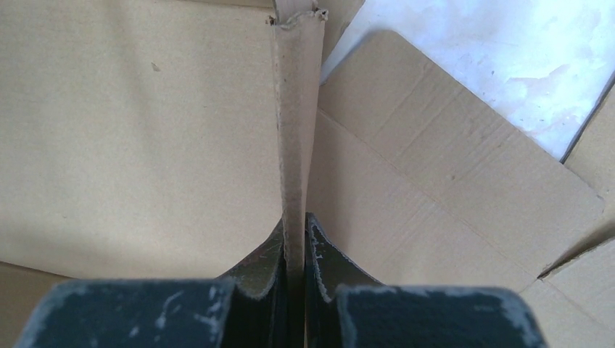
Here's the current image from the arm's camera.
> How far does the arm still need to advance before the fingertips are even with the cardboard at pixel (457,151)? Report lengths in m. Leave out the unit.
0.044
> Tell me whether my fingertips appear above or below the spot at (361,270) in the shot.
above
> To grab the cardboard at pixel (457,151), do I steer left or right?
right
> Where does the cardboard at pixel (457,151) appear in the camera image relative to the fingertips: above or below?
above
